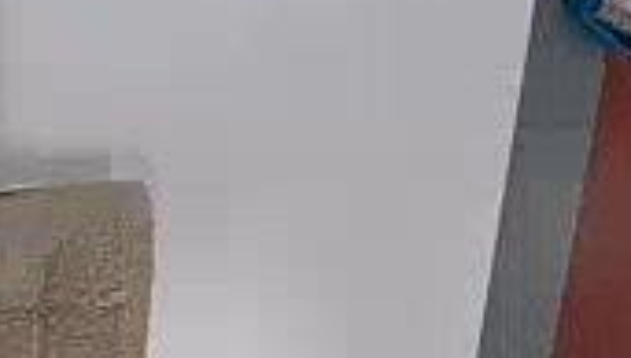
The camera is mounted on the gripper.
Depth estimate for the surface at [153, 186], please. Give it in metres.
Close to 0.291 m.
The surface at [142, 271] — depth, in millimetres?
Roughly 254 mm from the viewpoint.
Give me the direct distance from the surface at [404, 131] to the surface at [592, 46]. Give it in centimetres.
175.5 cm or so.
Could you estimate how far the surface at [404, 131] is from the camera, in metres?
Estimated at 0.364 m.
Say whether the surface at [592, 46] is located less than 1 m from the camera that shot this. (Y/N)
N
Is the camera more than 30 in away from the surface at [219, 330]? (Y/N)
N
